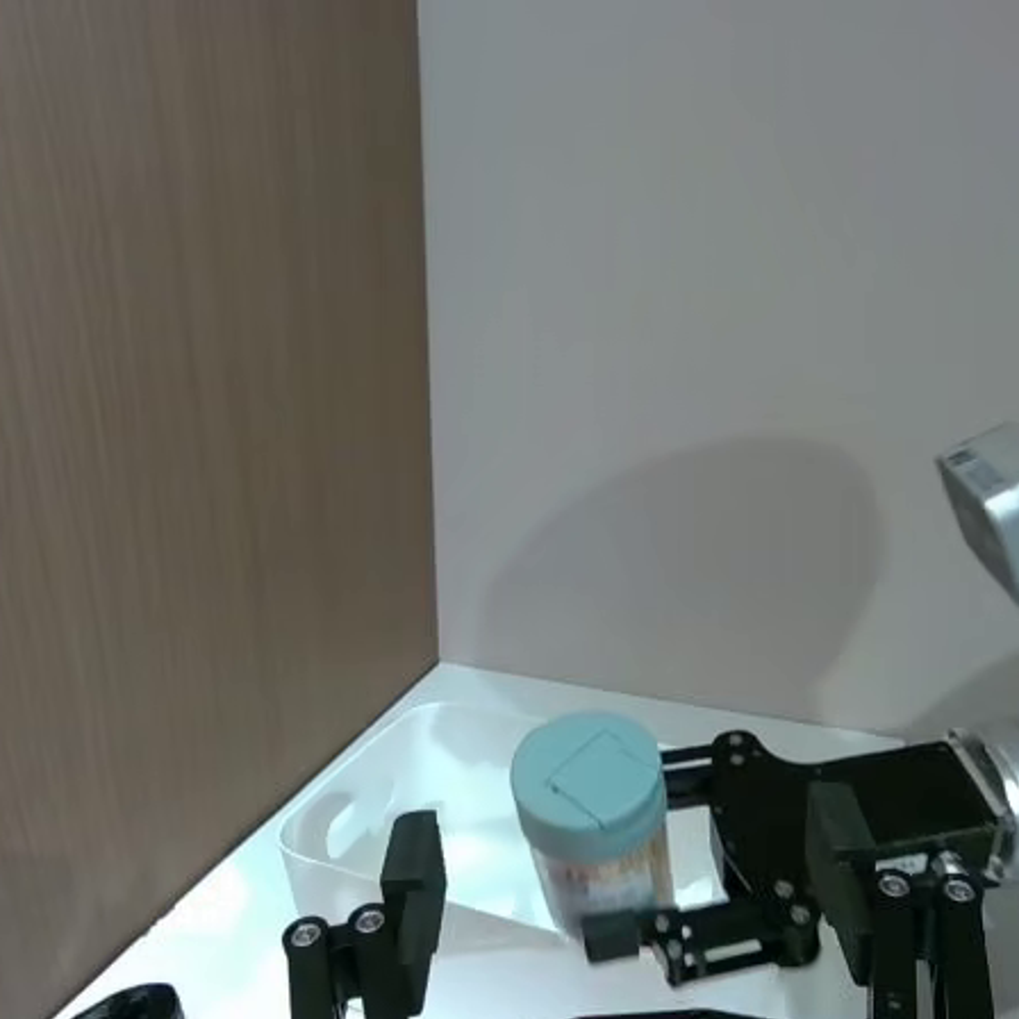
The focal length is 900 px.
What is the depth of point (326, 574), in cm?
76.8
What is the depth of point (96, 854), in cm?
56.1
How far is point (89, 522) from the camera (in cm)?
52.6
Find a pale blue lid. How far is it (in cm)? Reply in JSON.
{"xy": [587, 779], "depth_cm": 29.5}
